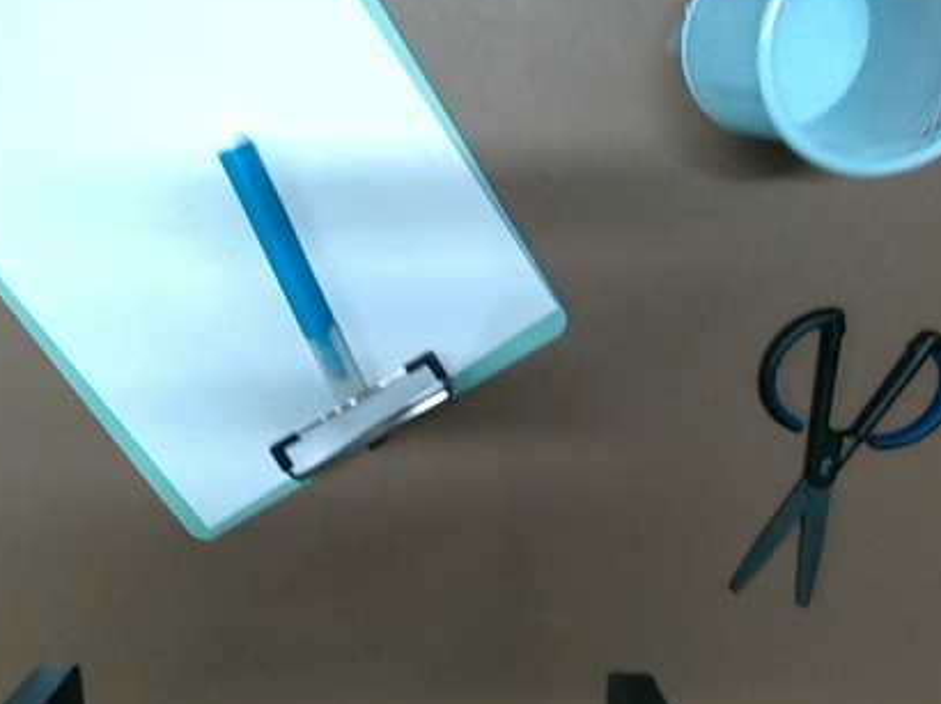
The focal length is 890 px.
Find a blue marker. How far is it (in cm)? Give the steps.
Pixel: (251, 180)
Opposite edges: (234, 147), (354, 397)
Size in the image = √((354 - 234)² + (397 - 147)²) = 277 px
Actual size ≈ 13.0 cm
Distance = focal length × actual size / size in the image = 890 × 13.0 / 277 = 41.8 cm
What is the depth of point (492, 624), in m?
0.482
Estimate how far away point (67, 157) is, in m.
0.398
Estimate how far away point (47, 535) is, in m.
0.463
